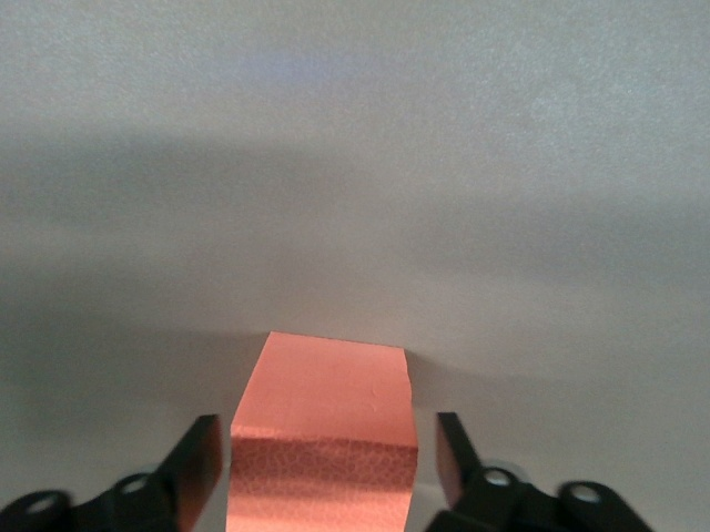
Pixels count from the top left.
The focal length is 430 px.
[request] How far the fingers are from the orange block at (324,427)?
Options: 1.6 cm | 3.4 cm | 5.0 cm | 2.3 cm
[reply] 3.4 cm
